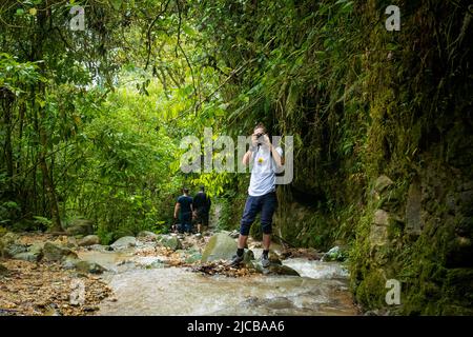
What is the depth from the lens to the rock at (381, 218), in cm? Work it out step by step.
Opposite edges: (372, 217), (389, 217)
Real span parallel to the image plane ~ 14.9 cm
Apparent span = 389 - 372 = 17 px
Focal length ~ 440 px
Depth = focal length * real span / apparent span = 440 * 14.9 / 17 = 385.6 cm
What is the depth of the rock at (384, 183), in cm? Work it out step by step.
Opposite edges: (374, 189), (390, 178)
Real span parallel to the image plane ~ 18.7 cm
Apparent span = sqrt((390 - 374)**2 + (189 - 178)**2) = 19 px
Depth = focal length * real span / apparent span = 440 * 18.7 / 19 = 433.1 cm
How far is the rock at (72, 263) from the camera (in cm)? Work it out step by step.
Opposite edges: (61, 261), (80, 261)
Real span parallel to the image plane ~ 28.7 cm
Apparent span = 80 - 61 = 19 px
Depth = focal length * real span / apparent span = 440 * 28.7 / 19 = 664.6 cm
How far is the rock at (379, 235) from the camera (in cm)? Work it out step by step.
Opposite edges: (378, 225), (378, 246)
Real span parallel to the image plane ~ 19.0 cm
Apparent span = 246 - 225 = 21 px
Depth = focal length * real span / apparent span = 440 * 19.0 / 21 = 398.1 cm
